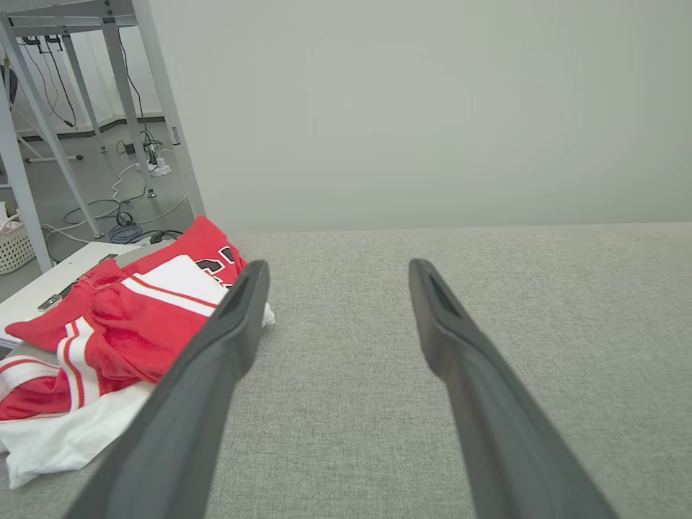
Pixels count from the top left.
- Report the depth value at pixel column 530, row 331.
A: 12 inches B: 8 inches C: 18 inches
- A
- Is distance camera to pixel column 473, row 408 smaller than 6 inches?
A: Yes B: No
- A
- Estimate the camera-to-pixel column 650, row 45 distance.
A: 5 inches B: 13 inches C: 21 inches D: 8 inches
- C
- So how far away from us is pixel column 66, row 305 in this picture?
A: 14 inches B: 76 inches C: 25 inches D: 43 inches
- A
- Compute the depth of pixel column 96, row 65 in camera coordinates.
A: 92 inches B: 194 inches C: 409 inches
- A
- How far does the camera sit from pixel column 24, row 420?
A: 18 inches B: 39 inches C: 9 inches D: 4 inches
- C
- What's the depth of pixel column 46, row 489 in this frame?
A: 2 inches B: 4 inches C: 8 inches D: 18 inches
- C
